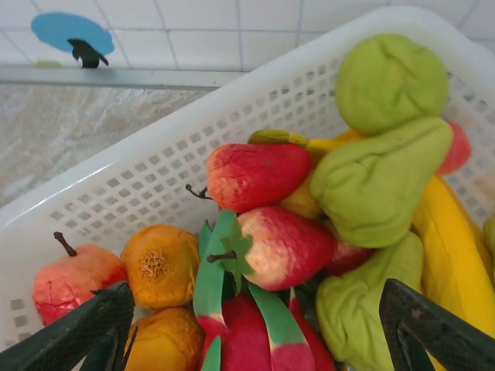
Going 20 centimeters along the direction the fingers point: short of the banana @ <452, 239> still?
no
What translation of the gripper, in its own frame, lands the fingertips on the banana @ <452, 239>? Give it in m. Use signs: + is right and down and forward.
(0.122, 0.038, 0.083)
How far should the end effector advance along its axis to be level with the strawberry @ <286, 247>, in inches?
2.8
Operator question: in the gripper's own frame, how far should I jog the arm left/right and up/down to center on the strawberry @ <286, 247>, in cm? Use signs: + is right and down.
(1.8, 3.5)
